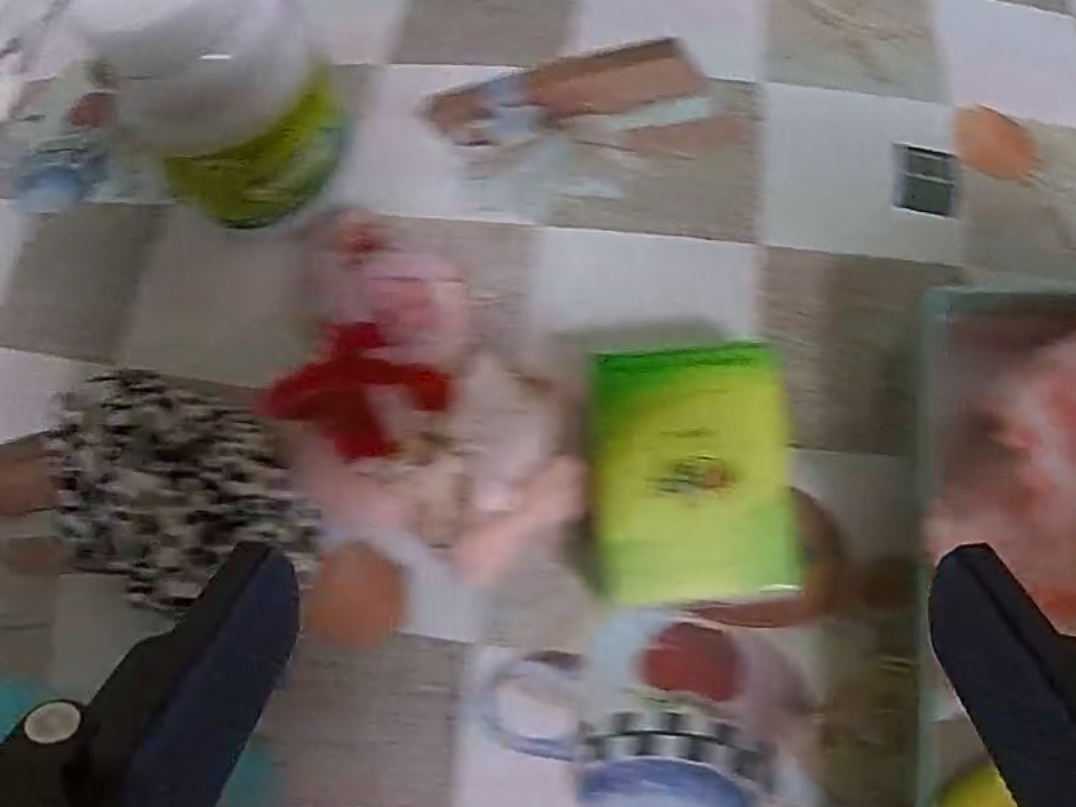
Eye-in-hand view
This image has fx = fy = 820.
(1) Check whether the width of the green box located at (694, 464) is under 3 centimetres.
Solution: no
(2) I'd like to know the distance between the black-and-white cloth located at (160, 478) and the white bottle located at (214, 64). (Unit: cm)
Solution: 10.5 centimetres
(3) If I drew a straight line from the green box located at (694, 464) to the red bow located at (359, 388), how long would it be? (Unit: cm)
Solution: 8.1 centimetres
